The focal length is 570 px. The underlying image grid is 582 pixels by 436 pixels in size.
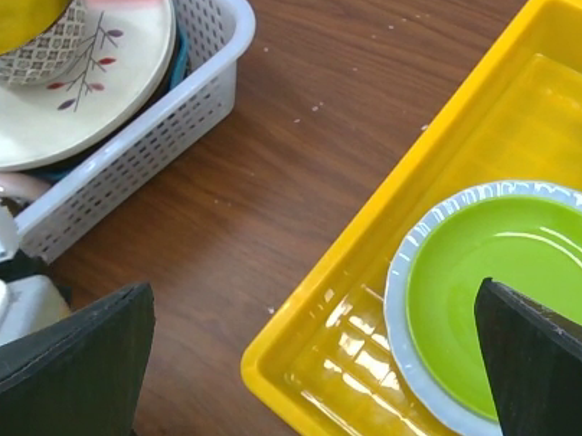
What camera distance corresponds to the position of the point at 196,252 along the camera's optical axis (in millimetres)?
457

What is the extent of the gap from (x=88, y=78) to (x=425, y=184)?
0.25 meters

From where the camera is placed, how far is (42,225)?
396 millimetres

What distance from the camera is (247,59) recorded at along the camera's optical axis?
0.52m

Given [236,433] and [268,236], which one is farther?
[268,236]

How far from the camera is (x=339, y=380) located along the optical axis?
0.39 meters

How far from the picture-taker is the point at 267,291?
0.43m

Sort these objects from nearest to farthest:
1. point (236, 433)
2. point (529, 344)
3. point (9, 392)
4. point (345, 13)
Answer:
point (9, 392), point (529, 344), point (236, 433), point (345, 13)

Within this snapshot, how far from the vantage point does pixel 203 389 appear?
16.25 inches

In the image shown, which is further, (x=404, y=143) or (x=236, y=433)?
(x=404, y=143)

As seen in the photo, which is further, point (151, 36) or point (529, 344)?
point (151, 36)

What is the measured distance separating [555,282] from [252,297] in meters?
0.22

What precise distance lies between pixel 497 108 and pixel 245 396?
0.30m

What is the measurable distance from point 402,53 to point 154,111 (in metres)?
0.23

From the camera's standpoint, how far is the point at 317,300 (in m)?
0.37

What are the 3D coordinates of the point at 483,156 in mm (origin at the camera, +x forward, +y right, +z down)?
(440, 151, -49)

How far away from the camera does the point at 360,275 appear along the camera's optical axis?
408 millimetres

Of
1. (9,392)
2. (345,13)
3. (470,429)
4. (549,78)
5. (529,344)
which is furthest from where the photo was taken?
(345,13)

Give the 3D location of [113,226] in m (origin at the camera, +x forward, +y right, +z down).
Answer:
(0.479, -0.148, 0.007)

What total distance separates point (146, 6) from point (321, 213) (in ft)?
0.67

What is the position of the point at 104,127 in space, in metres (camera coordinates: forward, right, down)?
(0.387, -0.125, -0.061)

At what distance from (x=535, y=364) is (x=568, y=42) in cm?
40.9

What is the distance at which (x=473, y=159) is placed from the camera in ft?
1.44
